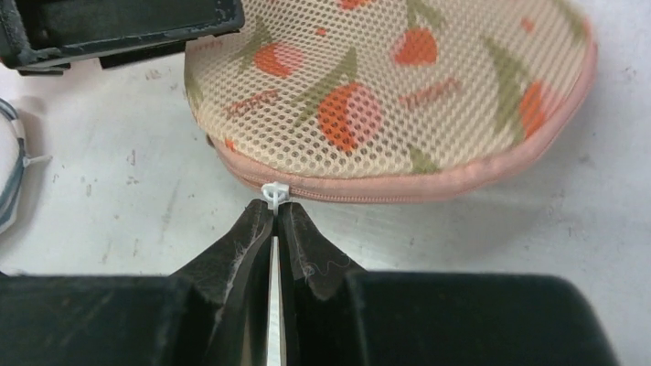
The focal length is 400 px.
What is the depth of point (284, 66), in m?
0.160
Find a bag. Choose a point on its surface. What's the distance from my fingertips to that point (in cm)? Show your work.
Where the fingertips would meet: at (274, 207), depth ≈ 14.9 cm
Bag: at (397, 83), depth ≈ 14.5 cm
Ahead = object depth - fingertip depth = 14.5 - 14.9 = -0.4 cm
Right of the fingertips ≈ 4.5 cm
Down from the fingertips ≈ -4.6 cm
Total distance = √(ahead² + right² + down²) = √((-0.4)² + 4.5² + (-4.6)²) = 6.4 cm
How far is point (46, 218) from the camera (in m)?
0.392
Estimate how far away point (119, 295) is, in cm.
3.2
